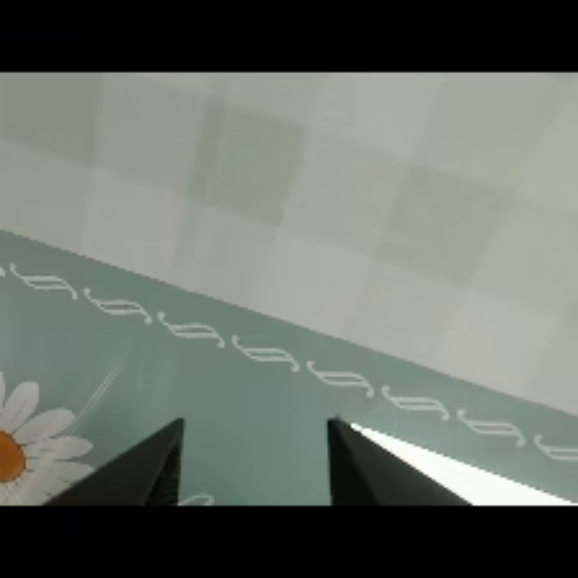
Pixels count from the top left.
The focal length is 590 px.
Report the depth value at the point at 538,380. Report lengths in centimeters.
25.2 centimeters
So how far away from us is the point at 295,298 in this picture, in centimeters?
25.6 centimeters
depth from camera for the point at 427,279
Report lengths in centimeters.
24.1 centimeters
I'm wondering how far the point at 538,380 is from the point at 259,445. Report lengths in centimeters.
13.1 centimeters
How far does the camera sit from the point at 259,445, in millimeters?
296 millimeters
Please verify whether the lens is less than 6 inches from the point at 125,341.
No
